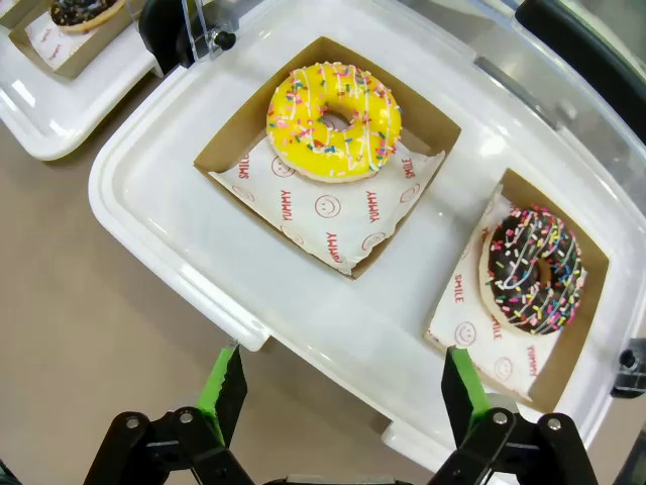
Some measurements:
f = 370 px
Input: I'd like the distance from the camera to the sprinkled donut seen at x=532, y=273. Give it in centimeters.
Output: 22.4 cm
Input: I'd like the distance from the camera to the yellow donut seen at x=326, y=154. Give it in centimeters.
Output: 23.1 cm
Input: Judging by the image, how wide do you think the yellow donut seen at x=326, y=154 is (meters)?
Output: 0.092 m
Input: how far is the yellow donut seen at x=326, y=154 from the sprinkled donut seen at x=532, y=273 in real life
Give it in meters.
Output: 0.162 m
